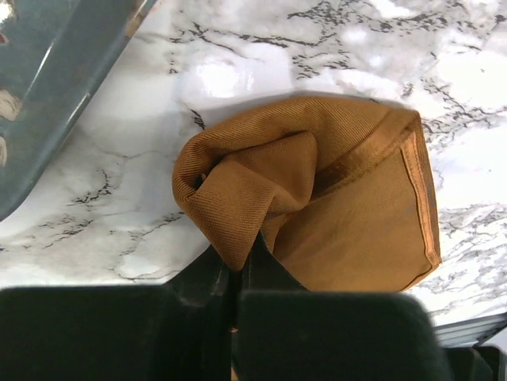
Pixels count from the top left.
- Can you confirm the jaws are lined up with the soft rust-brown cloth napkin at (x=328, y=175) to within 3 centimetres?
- no
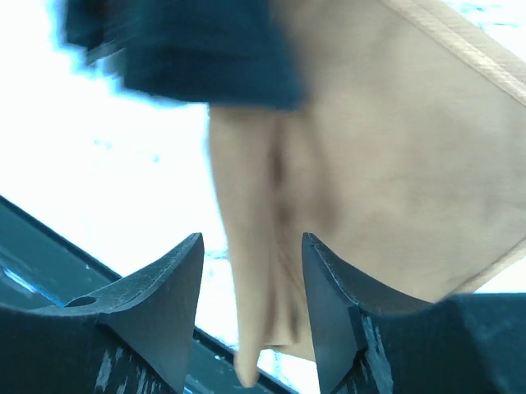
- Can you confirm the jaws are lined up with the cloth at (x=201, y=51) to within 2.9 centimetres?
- no
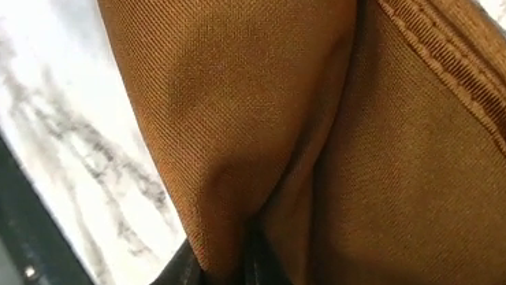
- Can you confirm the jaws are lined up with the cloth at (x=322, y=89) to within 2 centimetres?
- no
